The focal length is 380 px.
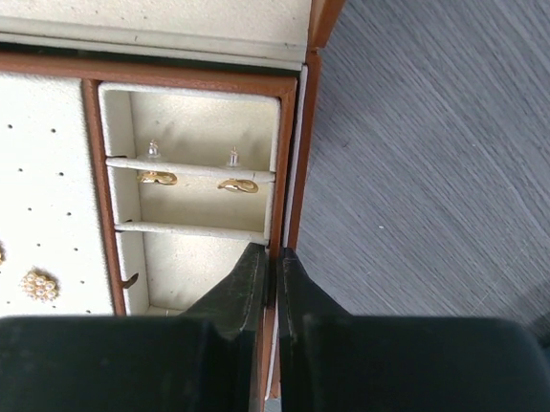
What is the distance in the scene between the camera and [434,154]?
194 millimetres

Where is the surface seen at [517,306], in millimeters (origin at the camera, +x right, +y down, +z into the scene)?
(156, 64, 236)

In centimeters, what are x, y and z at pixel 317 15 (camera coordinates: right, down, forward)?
(1.1, -5.0, 9.9)

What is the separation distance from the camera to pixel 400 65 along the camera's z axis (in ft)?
0.577

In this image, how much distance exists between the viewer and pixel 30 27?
119mm

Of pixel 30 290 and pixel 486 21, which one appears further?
pixel 486 21

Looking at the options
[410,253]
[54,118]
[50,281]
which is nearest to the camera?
[54,118]

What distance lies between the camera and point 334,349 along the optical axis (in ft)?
0.106

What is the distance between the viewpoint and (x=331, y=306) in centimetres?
8.6

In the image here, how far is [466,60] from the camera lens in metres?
0.174

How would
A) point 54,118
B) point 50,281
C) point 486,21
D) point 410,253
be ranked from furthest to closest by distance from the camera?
point 410,253
point 486,21
point 50,281
point 54,118

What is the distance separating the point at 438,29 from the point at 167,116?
5.05 inches

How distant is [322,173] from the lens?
20.1 centimetres

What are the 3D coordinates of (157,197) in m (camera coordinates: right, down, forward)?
(-0.044, -0.003, 0.139)

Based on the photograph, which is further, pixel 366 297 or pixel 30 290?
pixel 366 297

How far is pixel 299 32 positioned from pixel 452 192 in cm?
13.3

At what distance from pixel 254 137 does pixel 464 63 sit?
0.116 m

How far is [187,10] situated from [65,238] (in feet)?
0.290

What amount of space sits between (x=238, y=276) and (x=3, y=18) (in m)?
0.110

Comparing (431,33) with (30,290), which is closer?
(30,290)

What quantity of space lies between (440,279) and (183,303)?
0.513 feet

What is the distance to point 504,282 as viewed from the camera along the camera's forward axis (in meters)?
0.228

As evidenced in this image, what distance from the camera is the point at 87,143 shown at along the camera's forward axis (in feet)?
0.389
